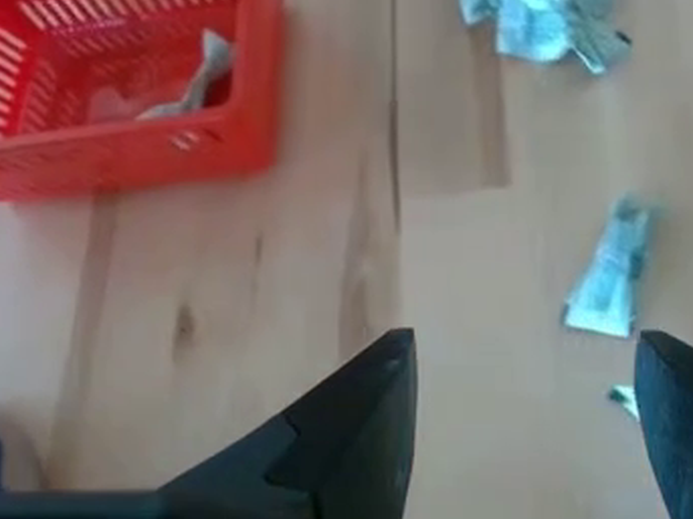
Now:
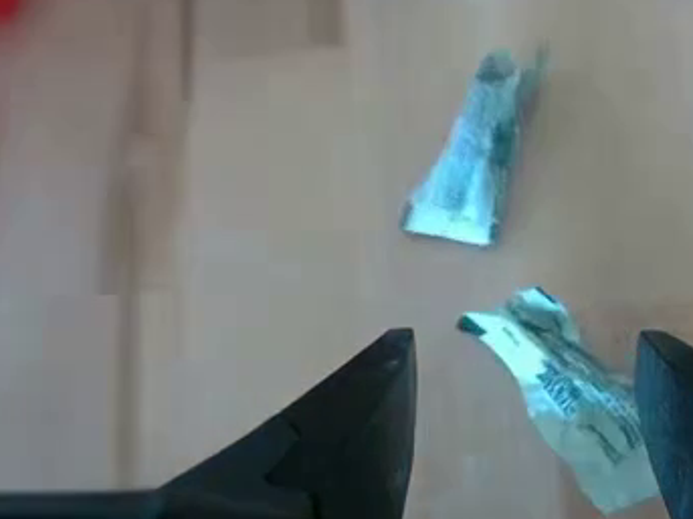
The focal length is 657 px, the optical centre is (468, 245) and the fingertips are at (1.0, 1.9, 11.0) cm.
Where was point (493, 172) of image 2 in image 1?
[631, 284]
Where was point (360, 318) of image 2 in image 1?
[529, 390]
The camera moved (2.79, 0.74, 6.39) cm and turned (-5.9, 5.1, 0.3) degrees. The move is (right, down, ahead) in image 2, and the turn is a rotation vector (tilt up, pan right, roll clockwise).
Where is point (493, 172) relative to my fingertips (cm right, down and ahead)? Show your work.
In image 1: (631, 284)
Lens distortion: small
Corrected for the turn = (631, 284) rotated by (5.9, -5.1, -0.3) degrees = (570, 215)
Shift in x = 570 - 493 = 77 px
Pixels from centre = 570 - 468 = 102 px
Depth = (focal length * move right - pixels from centre * move ahead) / shift = (657 * 2.79 - 102 * 6.39) / 77 = (1833.03 - 651.78) / 77 = 1181.25 / 77 = 15.3 cm
Right of the camera = (x - centre x) * depth / focal length = (493 - 468) * 15.3 / 657 = 0.6 cm
Down from the camera = (y - centre y) * depth / focal length = (172 - 245) * 15.3 / 657 = -1.7 cm
From the fingertips = (right, down, depth) - fingertips = (0.6, -1.7, 15.3) - (1.0, 1.9, 11.0) = (-0.4, -3.6, 4.3) cm
If I closed now, would that point be between the fingertips? no
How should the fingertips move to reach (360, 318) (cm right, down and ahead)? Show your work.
In image 1: (529, 390)
Lens distortion: small
Corrected for the turn = (529, 390) rotated by (5.9, -5.1, -0.3) degrees = (470, 320)
Shift in x = 470 - 360 = 110 px
Pixels from centre = 470 - 468 = 2 px
Depth = (focal length * move right - pixels from centre * move ahead) / shift = (657 * 2.79 - 2 * 6.39) / 110 = (1833.03 - 12.78) / 110 = 1820.25 / 110 = 16.5 cm
Right of the camera = (x - centre x) * depth / focal length = (360 - 468) * 16.5 / 657 = -2.7 cm
Down from the camera = (y - centre y) * depth / focal length = (318 - 245) * 16.5 / 657 = 1.8 cm
From the fingertips = (right, down, depth) - fingertips = (-2.7, 1.8, 16.5) - (1.0, 1.9, 11.0) = (-3.7, -0.1, 5.5) cm
If I closed now, would that point be between the fingertips? no
